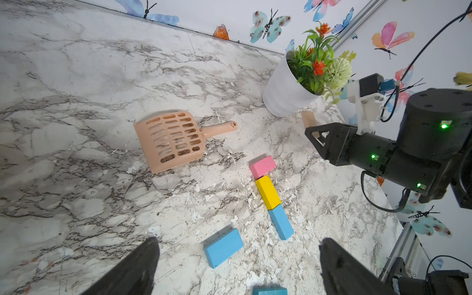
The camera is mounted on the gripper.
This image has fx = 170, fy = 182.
Camera-relative depth: does the light blue block at column 220, row 250 move closer or farther to get to the white pot at column 286, row 96?
(1) closer (2) farther
Answer:
2
Toward the pink block at column 261, row 168, how far does the white pot at column 286, row 96 need to go in each camera direction: left/right, up/down, forward/back?
(1) left by 6 centimeters, then up by 15 centimeters, then back by 4 centimeters (2) right by 6 centimeters, then up by 15 centimeters, then back by 4 centimeters (3) right by 6 centimeters, then down by 15 centimeters, then back by 4 centimeters (4) left by 6 centimeters, then down by 15 centimeters, then back by 4 centimeters
Answer:
4
If the yellow block at column 264, row 184 marks the destination, how far should the light blue block at column 220, row 250 travel left/right, up/down and forward/back as the camera sees it?
(1) left by 8 centimeters, then down by 8 centimeters, then forward by 8 centimeters (2) left by 8 centimeters, then up by 8 centimeters, then forward by 8 centimeters (3) right by 8 centimeters, then up by 8 centimeters, then forward by 8 centimeters (4) right by 8 centimeters, then down by 8 centimeters, then forward by 8 centimeters
Answer:
3
